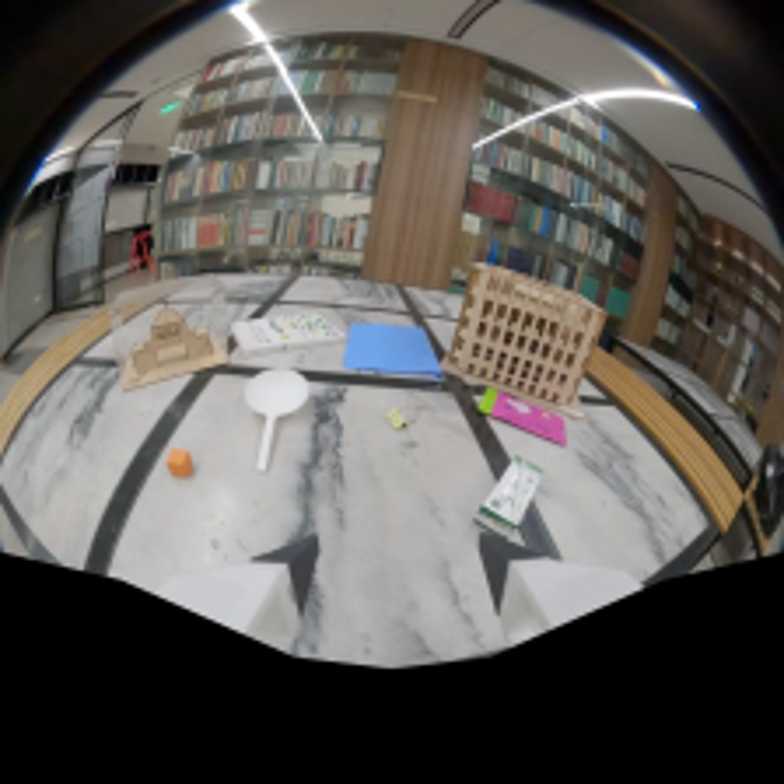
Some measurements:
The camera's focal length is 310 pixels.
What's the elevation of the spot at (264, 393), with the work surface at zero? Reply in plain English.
Its height is 2.2cm.
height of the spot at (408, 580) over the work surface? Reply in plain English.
Its height is 0.0cm.
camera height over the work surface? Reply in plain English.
The camera is at 31.8cm.
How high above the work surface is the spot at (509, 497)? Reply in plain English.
It's 3.8cm up.
